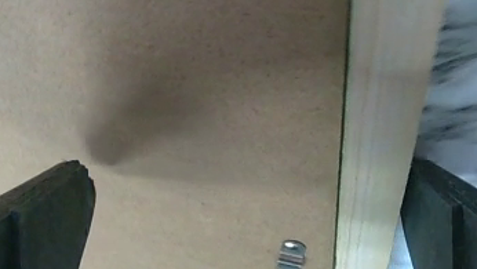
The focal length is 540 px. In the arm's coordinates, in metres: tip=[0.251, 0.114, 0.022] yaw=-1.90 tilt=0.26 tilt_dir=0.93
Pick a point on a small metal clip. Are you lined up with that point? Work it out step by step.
Small metal clip: pixel (291, 258)
Going straight down, the gripper lands at: (251, 150)
Error right in the image ≈ 0.014 m
Error up in the image ≈ -0.053 m
Image right, in the arm's axes = (cos(yaw), sin(yaw)) = (cos(-1.90), sin(-1.90)) = (-0.323, -0.946)
Image up, in the arm's axes = (-sin(yaw), cos(yaw)) = (0.946, -0.323)
Move = error right × image right + error up × image up = 0.014 × (-0.323, -0.946) + (-0.053) × (0.946, -0.323) = (-0.055, 0.004) m
Goal = tip + move = (0.251, 0.114) + (-0.055, 0.004) = (0.196, 0.118) m
Distance to move = √((-0.055)² + 0.004²) = 0.055 m
Lined up (within 0.02 m)? 0.055 ≥ 0.02, so no
